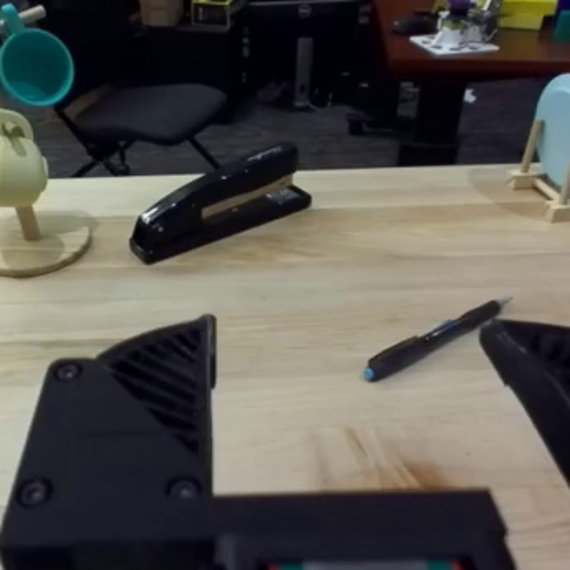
Prompt: need width of the black stapler seen at column 242, row 196
I need it in cm.
Response: 5.8cm

Prompt: For my depth test, please say which of the black stapler seen at column 242, row 196 and the pen is the farther object.
Response: the black stapler

